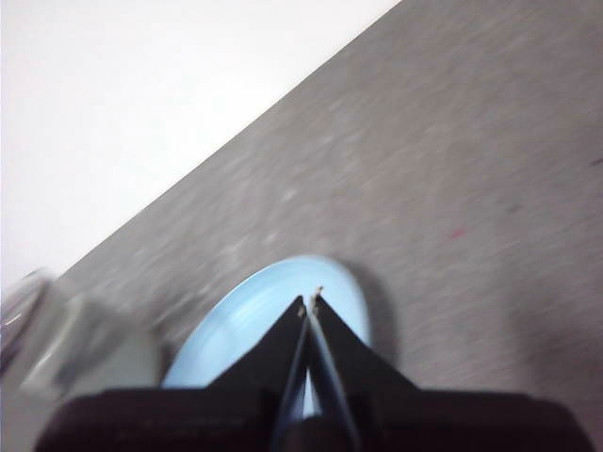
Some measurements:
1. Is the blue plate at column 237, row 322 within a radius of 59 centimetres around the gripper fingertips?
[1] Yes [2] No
1
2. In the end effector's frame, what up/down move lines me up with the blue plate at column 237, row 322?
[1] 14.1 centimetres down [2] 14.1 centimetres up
1
